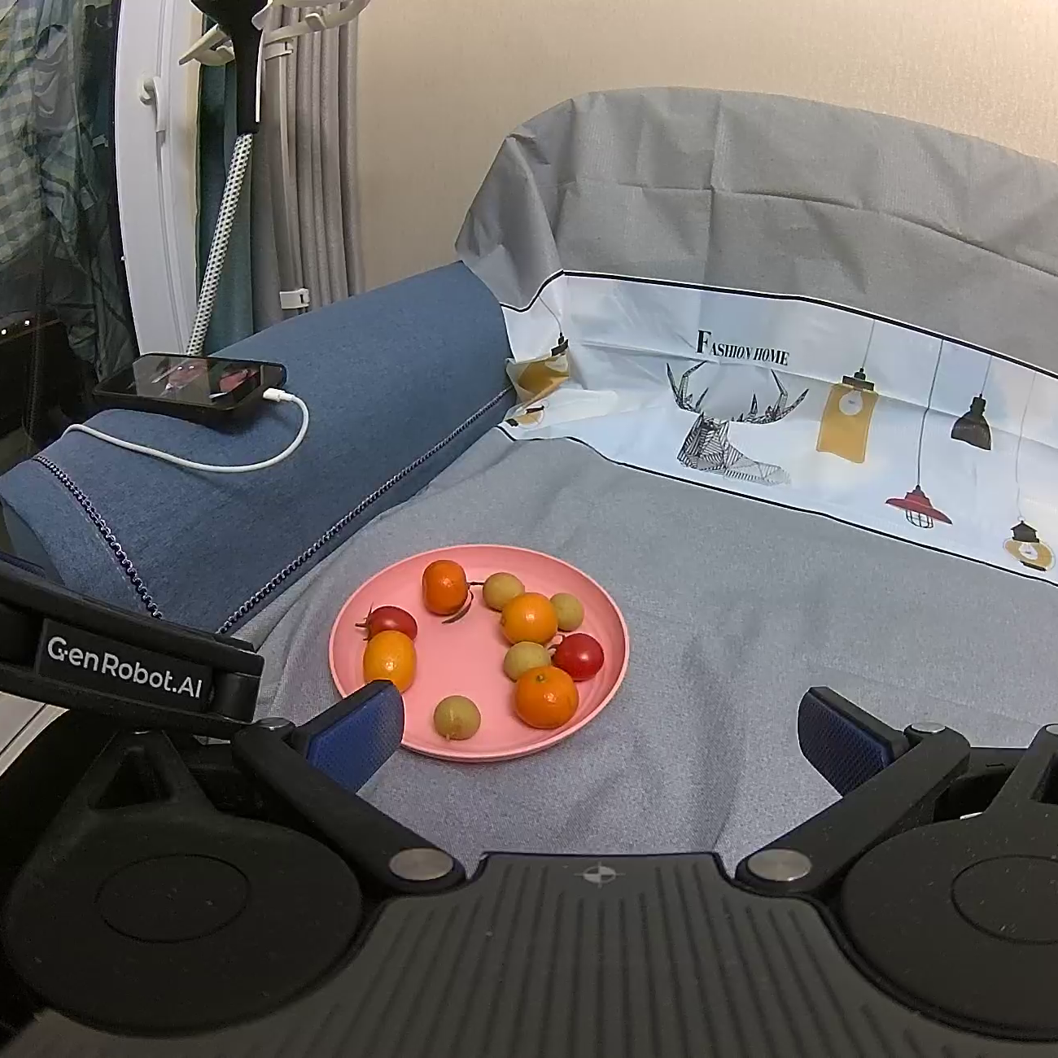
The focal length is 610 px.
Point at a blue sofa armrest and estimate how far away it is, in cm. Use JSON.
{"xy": [397, 373], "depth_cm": 50.9}
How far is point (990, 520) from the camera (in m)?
0.585
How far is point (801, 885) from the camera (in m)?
0.054
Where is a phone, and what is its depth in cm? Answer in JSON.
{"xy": [207, 391], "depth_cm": 34.8}
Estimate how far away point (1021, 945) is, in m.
0.037
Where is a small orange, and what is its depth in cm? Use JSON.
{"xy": [547, 696], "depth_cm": 34.8}
